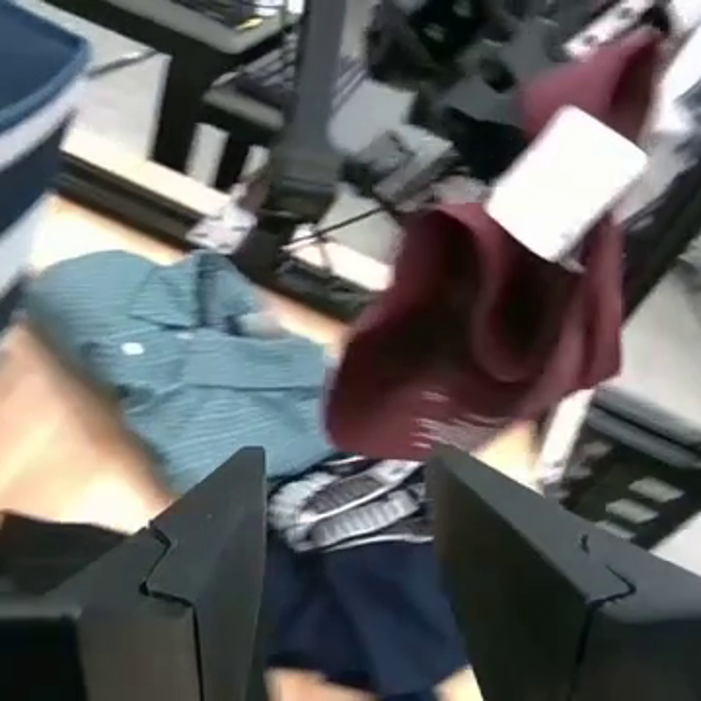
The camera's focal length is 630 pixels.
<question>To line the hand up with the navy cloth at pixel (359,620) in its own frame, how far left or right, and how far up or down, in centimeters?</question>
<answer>Move the gripper 4.0 centimeters right and 25.5 centimeters down.</answer>
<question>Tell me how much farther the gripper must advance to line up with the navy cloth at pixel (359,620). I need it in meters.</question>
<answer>0.240 meters more.</answer>
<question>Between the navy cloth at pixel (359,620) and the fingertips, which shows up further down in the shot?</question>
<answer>The navy cloth at pixel (359,620) is further down in the shot.</answer>
